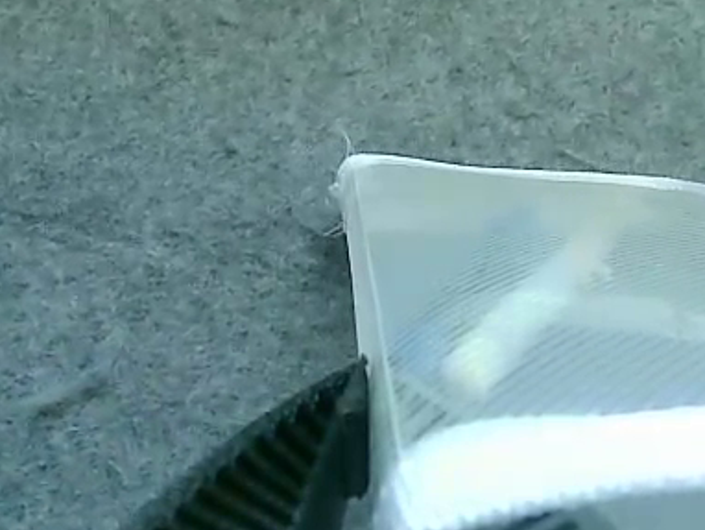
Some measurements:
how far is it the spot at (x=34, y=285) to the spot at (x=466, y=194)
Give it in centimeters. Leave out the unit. 15
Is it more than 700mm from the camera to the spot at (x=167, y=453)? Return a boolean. False
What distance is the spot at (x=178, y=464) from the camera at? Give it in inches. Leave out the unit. 11
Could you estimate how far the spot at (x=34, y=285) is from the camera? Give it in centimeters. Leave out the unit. 30
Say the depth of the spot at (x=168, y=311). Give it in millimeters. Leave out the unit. 296
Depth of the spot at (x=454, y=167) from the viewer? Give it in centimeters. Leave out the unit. 30
